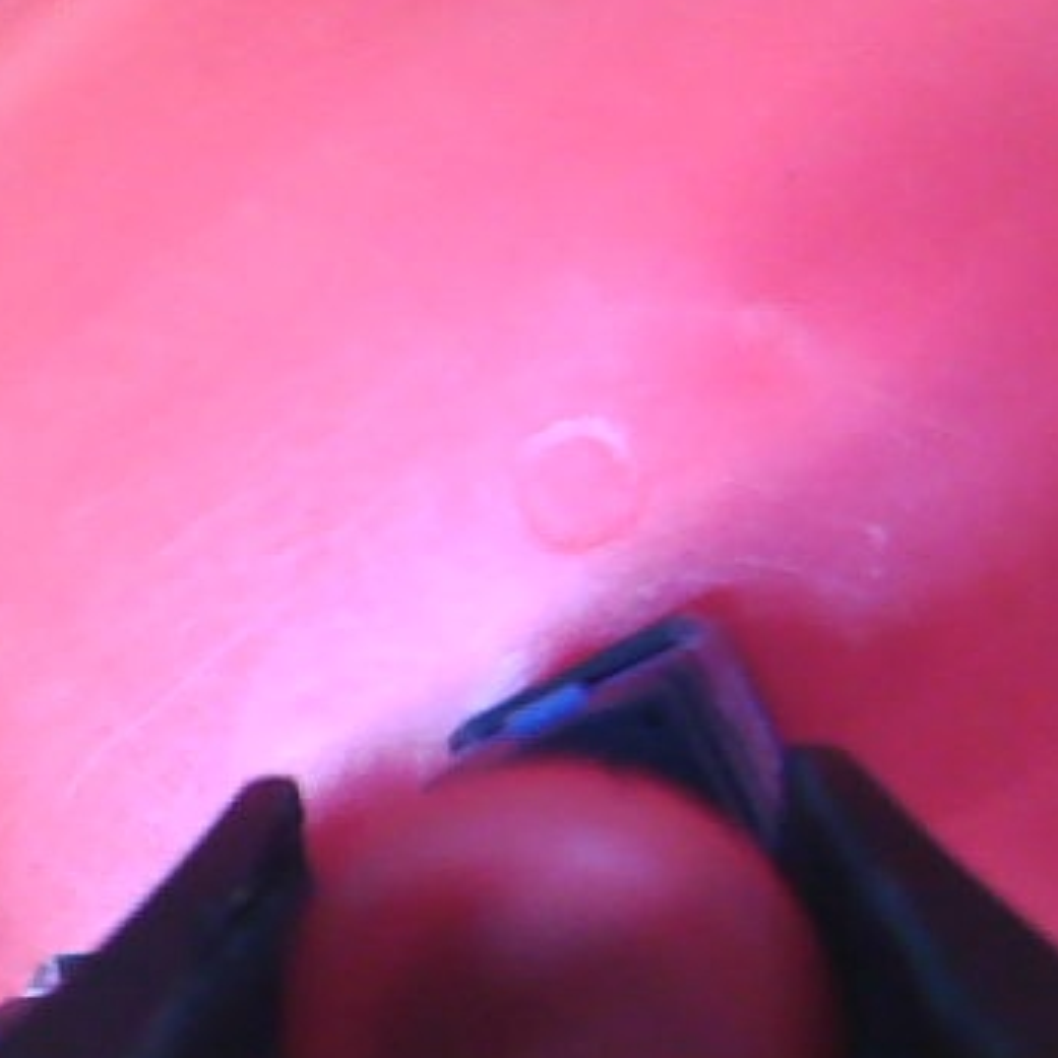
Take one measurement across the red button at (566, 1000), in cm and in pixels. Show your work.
Actual span ≈ 2.9 cm
Edge pixels: (288, 1000), (830, 1000)
Apparent span = 830 - 288 = 542 px
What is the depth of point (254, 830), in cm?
9.9
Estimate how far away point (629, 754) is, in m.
0.147
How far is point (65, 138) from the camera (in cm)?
20.0
